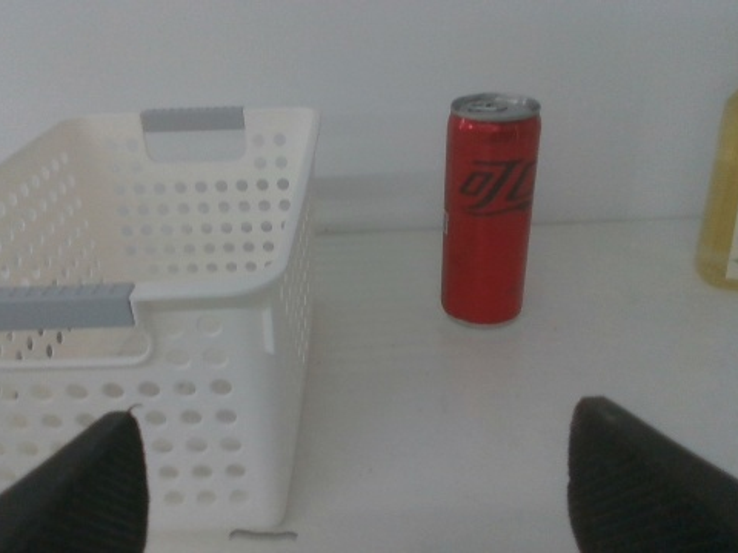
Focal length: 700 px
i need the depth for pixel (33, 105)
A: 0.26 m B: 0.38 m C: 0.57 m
C
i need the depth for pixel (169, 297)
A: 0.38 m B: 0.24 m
B
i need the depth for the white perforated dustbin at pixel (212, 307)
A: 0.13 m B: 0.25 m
B
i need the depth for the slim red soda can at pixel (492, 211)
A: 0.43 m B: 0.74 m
A
